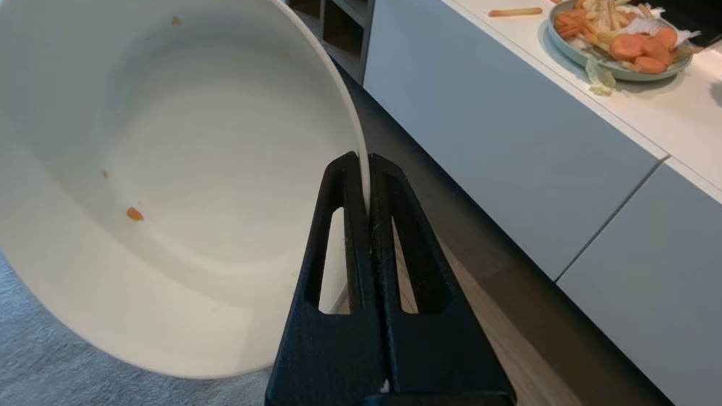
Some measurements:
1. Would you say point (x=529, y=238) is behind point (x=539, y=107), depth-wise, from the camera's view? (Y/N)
Y
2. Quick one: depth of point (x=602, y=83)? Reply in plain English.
The camera is separated from point (x=602, y=83) by 64.5 centimeters.
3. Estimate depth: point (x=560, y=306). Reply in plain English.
In camera coordinates, point (x=560, y=306) has a depth of 92.2 centimeters.
